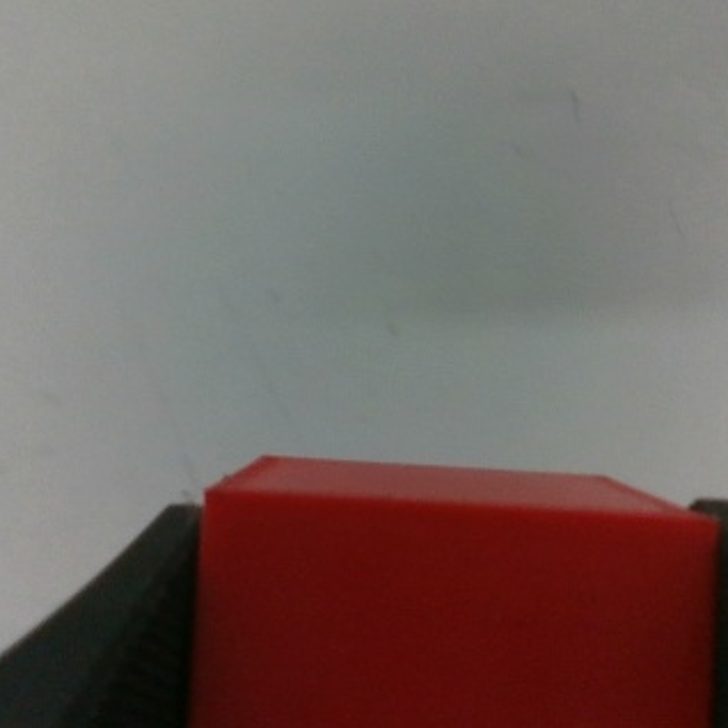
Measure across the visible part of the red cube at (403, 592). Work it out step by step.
True size ≈ 5.0 cm
Edge pixels: (198, 592), (713, 592)
Size in the image = 713 − 198 = 515 px
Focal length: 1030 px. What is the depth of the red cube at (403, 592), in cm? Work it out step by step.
Depth = focal length × true size / size in the image = 1030 × 5.0 / 515 = 10.0 cm
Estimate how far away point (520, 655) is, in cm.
9.8
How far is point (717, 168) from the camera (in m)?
0.25
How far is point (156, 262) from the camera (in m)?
0.24
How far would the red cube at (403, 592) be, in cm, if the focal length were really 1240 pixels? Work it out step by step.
Depth = focal length × true size / size in the image = 1240 × 5.0 / 515 = 12.0 cm
